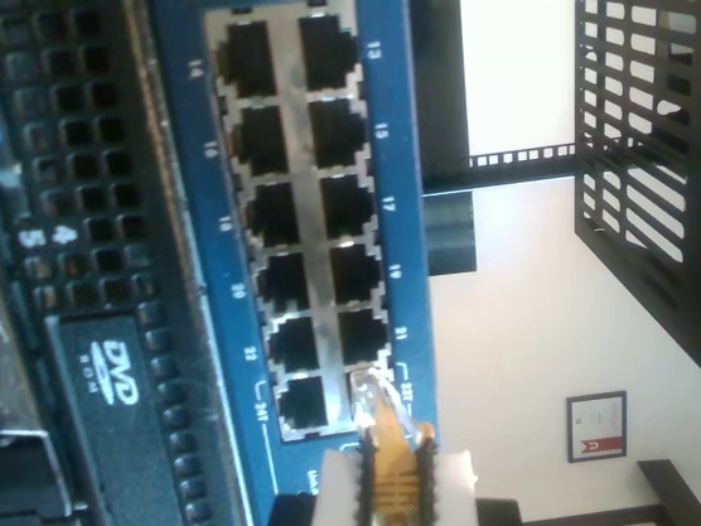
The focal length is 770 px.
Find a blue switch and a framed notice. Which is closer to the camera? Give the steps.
Blue switch: pixel (409, 191), depth ≈ 14.9 cm
Framed notice: pixel (596, 425), depth ≈ 402.0 cm
Depths: 14.9 < 402.0
Closer: blue switch
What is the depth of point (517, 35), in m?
2.937
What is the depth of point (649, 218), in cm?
44.6
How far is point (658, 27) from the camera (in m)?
0.401
